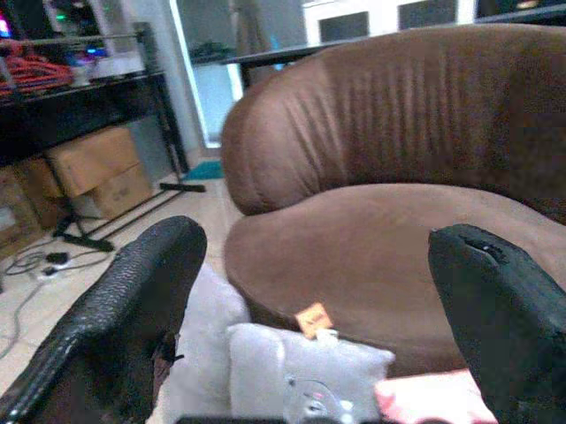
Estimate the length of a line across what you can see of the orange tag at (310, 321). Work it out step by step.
Physical size ≈ 4.6 cm
Edge pixels: (301, 327), (326, 313)
Size in pixels = √((326 - 301)² + (327 - 313)²) = 29 px
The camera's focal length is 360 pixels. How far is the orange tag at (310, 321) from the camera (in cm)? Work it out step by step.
Depth = focal length × physical size / size in pixels = 360 × 4.6 / 29 = 57.1 cm
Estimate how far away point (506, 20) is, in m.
0.950
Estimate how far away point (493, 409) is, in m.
0.076
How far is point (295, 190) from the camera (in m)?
0.925
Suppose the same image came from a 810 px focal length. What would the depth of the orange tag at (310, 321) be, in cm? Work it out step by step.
Depth = focal length × physical size / size in pixels = 810 × 4.6 / 29 = 128.5 cm
